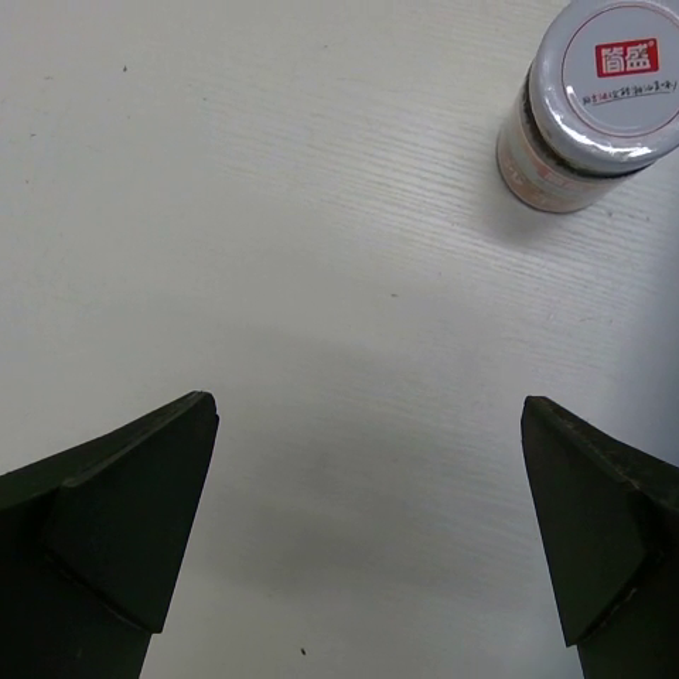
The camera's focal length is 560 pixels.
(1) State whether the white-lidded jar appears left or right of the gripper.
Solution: right
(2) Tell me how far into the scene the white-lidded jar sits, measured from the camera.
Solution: about 18.6 cm
